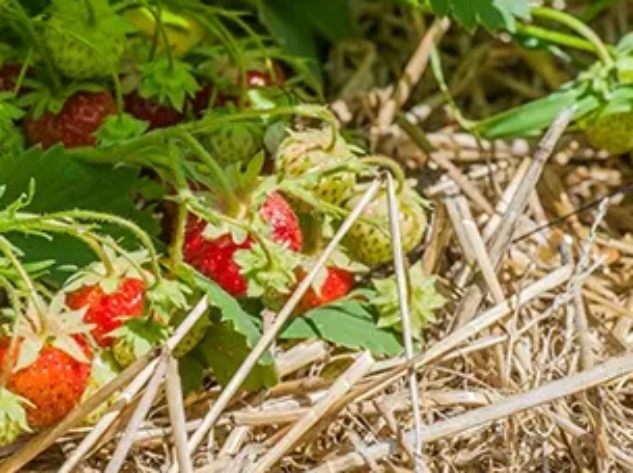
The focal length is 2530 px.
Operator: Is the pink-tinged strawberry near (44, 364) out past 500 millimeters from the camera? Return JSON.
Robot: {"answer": true}
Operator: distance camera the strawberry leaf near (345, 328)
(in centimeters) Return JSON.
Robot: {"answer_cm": 79.4}
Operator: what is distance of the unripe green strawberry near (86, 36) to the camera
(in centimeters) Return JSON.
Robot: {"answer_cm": 81.3}
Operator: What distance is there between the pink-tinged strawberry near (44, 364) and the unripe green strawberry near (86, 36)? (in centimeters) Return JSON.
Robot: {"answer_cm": 12.7}
